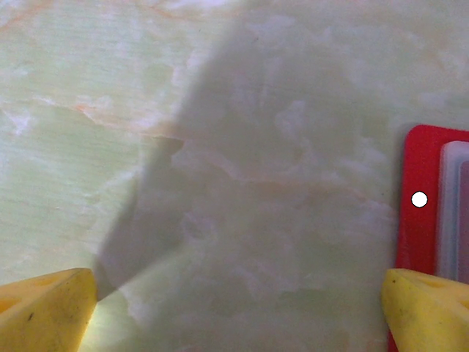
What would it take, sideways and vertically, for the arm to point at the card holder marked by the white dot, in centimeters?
Right 6.1 centimetres; up 1.9 centimetres

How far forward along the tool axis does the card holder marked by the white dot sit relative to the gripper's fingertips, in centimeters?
Approx. 1.3 centimetres

